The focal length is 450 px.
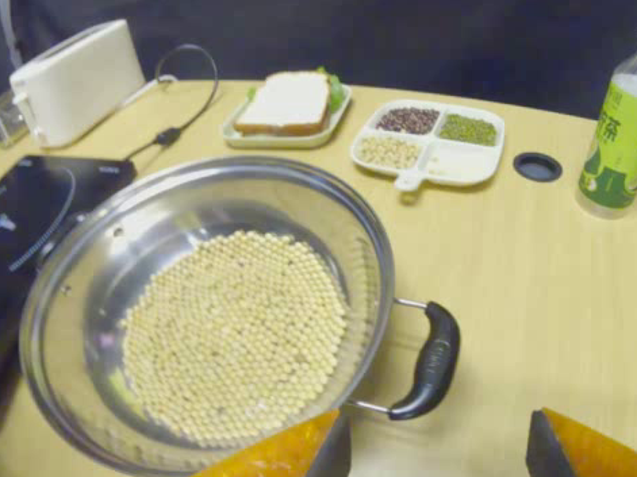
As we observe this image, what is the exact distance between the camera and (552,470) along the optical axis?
0.310ft

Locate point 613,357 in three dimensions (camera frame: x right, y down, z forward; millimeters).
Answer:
(211, 101, 254)

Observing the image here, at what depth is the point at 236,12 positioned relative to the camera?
27.10 inches

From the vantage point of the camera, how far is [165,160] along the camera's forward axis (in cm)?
54.6

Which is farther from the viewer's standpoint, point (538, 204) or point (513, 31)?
point (513, 31)

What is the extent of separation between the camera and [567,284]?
1.021ft

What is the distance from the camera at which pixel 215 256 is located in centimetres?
36.4

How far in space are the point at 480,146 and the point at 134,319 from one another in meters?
0.396

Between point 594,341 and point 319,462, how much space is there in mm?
258

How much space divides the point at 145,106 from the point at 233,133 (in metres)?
0.266

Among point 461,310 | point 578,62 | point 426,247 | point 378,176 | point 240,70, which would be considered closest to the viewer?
point 461,310

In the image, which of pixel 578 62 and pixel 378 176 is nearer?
pixel 378 176

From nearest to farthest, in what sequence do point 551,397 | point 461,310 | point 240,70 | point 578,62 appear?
point 551,397 → point 461,310 → point 578,62 → point 240,70

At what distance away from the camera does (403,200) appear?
1.378 feet

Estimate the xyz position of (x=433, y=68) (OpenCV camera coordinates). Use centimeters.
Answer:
(17.2, -32.1, 64.9)

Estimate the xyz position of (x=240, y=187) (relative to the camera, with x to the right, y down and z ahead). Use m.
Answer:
(-0.067, -0.048, 0.358)

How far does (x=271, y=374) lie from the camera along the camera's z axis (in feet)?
0.946

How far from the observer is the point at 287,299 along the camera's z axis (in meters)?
0.327

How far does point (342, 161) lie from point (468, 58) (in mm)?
331

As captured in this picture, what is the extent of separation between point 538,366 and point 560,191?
232 mm

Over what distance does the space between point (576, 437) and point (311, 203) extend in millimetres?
263

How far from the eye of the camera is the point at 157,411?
277 mm

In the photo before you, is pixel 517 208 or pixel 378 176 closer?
pixel 517 208
